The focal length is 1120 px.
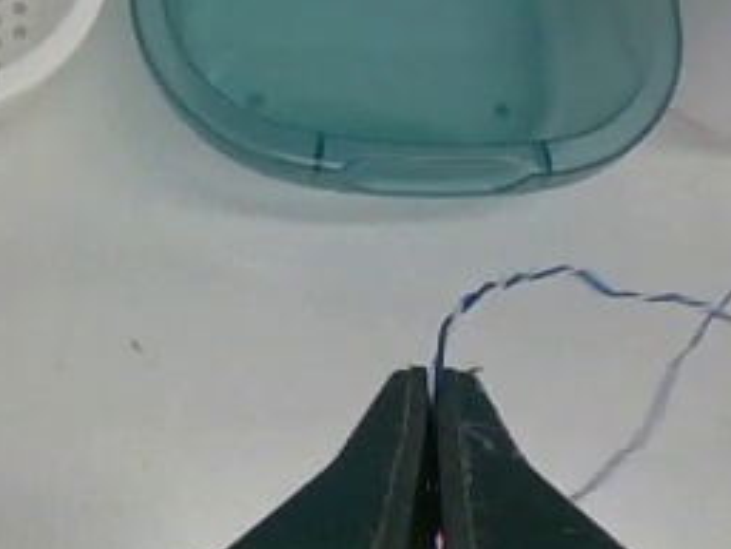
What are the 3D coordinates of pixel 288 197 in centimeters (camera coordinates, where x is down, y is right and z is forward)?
(-3.6, -4.1, 54.1)

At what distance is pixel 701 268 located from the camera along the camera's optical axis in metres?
0.583

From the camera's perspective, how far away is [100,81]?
53.6 centimetres

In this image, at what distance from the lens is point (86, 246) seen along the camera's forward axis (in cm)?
51.3

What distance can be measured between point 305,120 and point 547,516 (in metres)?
0.475

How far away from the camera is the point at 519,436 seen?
534mm

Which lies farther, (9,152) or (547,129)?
(547,129)

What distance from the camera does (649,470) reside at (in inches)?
21.46

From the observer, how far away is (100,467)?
48.8 cm

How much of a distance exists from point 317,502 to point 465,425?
2.6cm

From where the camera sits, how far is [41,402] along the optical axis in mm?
490

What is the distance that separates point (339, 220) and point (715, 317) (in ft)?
0.669

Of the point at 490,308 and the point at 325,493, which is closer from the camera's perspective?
the point at 325,493

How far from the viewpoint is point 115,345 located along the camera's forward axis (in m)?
0.504

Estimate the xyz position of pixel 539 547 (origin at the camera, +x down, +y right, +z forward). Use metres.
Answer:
(0.021, 0.013, 0.085)

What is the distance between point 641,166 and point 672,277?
0.062 metres

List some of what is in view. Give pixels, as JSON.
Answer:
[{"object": "pale blue-grey wire", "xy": [709, 308]}]
